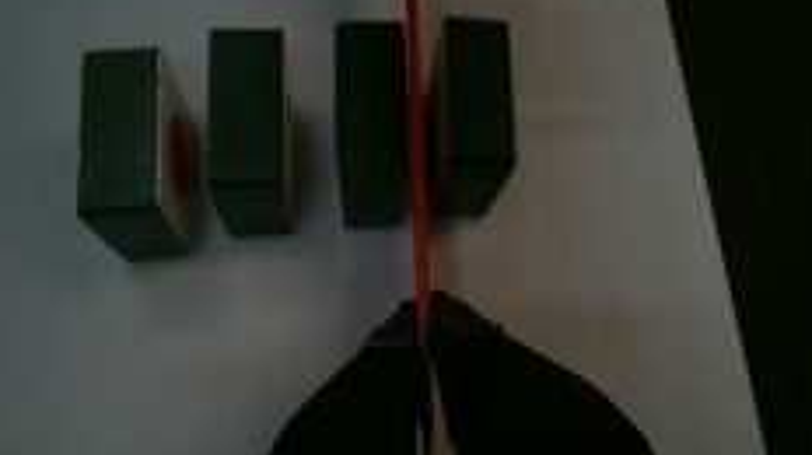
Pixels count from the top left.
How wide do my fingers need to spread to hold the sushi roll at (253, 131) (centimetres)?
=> 2.0
